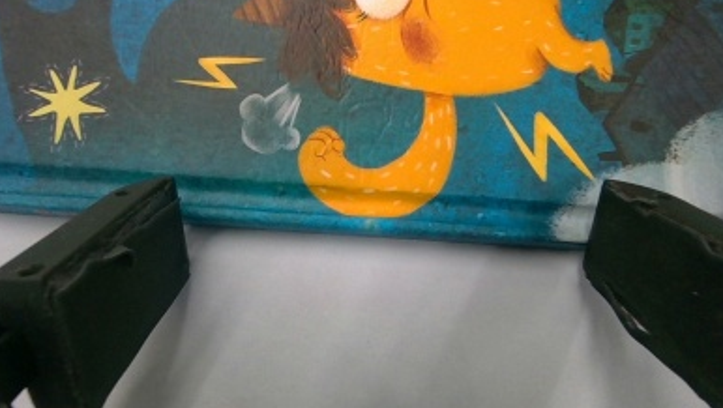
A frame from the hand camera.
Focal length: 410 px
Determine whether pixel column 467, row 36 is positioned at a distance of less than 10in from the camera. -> Yes.
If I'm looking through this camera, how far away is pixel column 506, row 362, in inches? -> 3.6
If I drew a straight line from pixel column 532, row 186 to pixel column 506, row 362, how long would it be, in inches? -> 1.6
